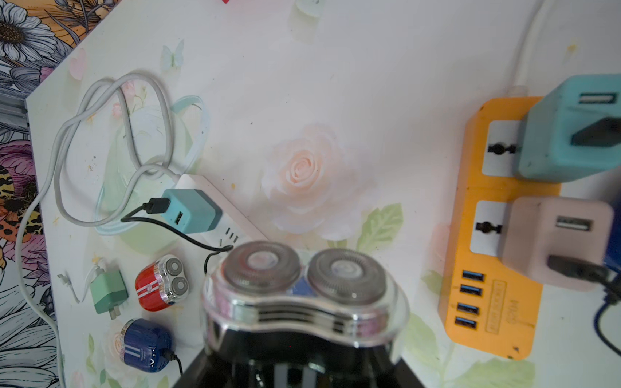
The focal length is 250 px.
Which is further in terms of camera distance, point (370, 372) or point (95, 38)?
point (95, 38)

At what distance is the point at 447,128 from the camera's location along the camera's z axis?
0.21 m

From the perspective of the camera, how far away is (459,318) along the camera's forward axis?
0.581 ft

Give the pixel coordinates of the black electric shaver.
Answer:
[305,293]

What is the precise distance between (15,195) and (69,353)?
0.32 m

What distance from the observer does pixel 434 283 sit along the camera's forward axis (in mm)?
208

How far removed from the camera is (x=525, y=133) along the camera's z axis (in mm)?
167

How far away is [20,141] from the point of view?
487 mm

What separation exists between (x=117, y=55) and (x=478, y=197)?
49.5 centimetres

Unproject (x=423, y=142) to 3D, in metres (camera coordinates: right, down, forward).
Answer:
(0.095, -0.040, 0.217)

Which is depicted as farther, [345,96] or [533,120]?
[345,96]

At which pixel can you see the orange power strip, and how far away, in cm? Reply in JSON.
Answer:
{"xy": [502, 319], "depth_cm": 16.8}

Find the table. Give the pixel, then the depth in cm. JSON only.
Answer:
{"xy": [331, 73], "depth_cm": 24.8}

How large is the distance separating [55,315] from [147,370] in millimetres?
299

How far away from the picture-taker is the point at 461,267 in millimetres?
177

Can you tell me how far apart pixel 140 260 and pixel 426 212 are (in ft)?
1.22

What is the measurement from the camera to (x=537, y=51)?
0.19 m

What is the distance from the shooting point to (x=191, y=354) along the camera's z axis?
0.30 metres

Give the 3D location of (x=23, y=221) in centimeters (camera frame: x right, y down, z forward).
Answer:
(-55.6, 4.9, 43.8)

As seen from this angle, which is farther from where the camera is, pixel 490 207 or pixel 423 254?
pixel 423 254
